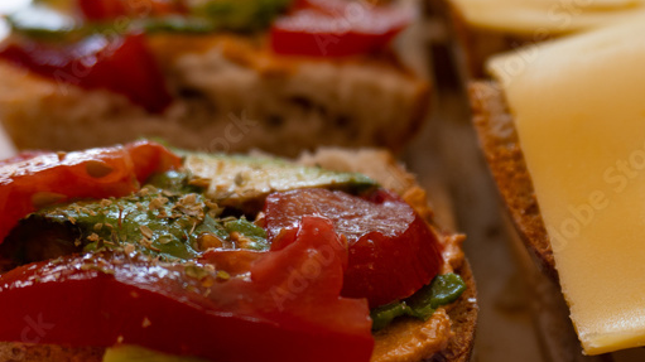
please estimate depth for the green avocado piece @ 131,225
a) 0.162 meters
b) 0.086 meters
a)
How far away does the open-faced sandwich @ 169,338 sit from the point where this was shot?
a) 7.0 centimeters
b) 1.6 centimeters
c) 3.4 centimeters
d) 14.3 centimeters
d)
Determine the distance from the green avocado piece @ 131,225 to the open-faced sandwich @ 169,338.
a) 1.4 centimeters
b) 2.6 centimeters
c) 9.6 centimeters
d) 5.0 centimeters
b)
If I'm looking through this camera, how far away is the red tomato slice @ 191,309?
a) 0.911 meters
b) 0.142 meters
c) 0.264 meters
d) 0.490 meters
b)
